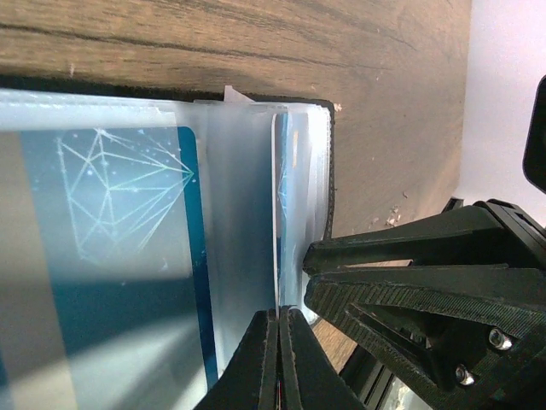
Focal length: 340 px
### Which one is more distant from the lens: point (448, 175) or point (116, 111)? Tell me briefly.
Point (448, 175) sits farther back.

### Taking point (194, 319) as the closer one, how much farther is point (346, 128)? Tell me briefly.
9.0 cm farther.

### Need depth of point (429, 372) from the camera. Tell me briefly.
Roughly 12.5 cm from the viewpoint.

